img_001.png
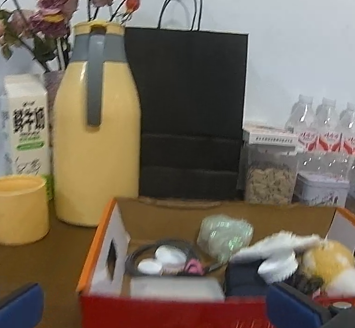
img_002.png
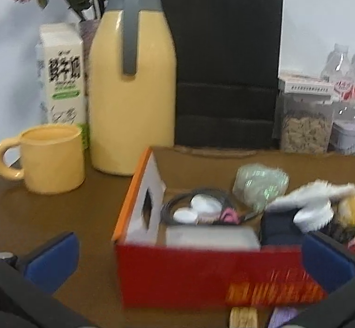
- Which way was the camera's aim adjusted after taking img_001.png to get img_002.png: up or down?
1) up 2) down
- 2
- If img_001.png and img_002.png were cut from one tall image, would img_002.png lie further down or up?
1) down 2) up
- 1
